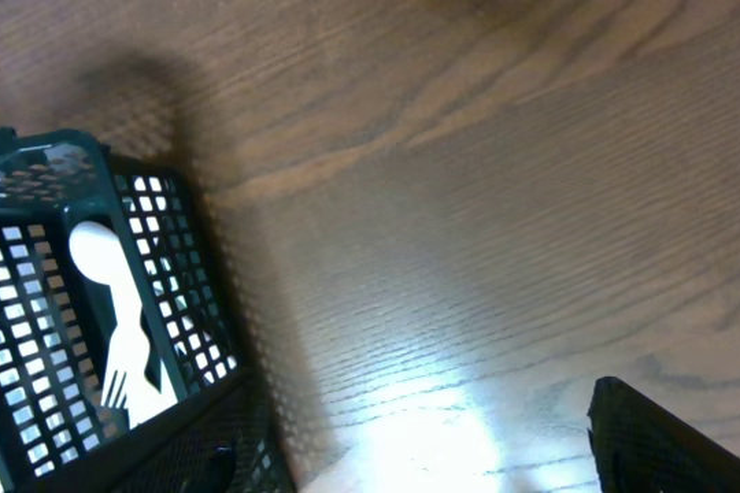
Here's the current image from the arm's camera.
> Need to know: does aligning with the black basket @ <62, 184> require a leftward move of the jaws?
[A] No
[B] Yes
B
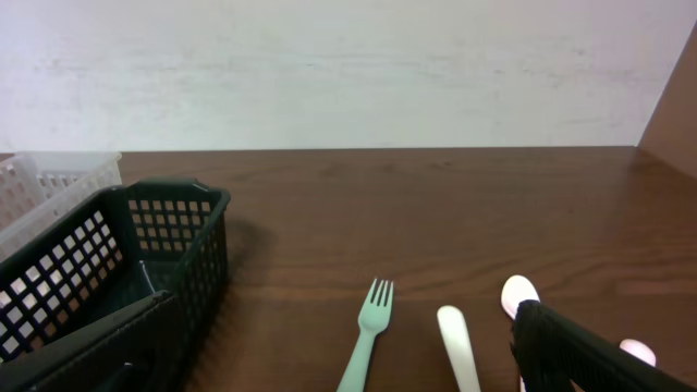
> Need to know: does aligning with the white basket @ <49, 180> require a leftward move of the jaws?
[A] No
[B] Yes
B
